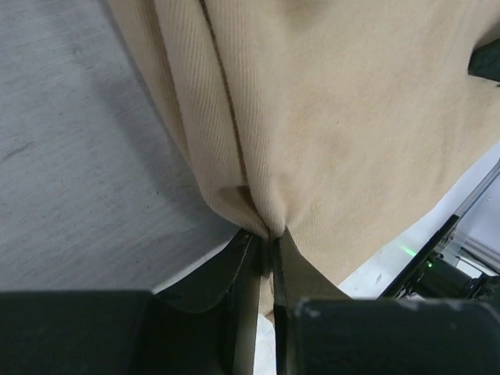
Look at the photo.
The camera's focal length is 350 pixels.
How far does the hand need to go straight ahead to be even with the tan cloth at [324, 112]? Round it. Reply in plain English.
The tan cloth at [324, 112] is 4 cm ahead.
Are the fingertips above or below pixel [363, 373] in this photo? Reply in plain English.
The fingertips appear above pixel [363, 373] in the photo.
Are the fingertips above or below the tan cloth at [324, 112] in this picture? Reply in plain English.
In the picture, the fingertips are below the tan cloth at [324, 112].
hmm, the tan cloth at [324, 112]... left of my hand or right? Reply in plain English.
Hmm, right.
